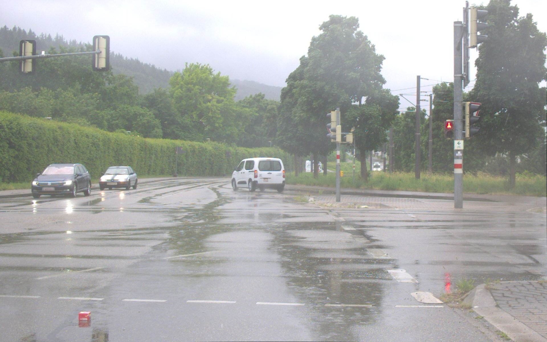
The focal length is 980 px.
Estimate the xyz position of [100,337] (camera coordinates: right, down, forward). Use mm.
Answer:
(-1449, 1429, 8245)

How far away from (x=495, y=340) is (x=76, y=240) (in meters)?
11.1

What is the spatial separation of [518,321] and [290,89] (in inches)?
2217

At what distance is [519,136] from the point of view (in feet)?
148

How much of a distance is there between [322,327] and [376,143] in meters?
45.3

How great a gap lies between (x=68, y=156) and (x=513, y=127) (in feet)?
98.9

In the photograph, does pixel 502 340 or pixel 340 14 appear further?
pixel 340 14

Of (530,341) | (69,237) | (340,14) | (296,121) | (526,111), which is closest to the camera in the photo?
(530,341)

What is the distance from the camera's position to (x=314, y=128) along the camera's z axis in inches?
2144

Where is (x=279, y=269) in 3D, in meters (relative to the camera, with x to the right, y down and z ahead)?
(0.11, 1.40, 13.50)

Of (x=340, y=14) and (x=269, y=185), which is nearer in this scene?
(x=269, y=185)

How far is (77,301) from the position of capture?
33.9 ft

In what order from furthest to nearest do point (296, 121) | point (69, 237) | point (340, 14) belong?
point (296, 121), point (340, 14), point (69, 237)

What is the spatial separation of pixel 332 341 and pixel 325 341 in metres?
0.06

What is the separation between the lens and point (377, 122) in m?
51.9

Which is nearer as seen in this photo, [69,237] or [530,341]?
[530,341]

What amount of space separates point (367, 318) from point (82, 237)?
10.1 metres

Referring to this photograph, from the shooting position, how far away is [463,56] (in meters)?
31.7

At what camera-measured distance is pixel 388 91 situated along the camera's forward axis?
55325 mm

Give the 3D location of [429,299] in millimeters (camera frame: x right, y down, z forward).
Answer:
(1707, 1413, 10550)

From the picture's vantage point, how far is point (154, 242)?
1749 centimetres

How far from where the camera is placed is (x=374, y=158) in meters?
55.3

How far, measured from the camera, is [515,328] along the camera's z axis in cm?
870
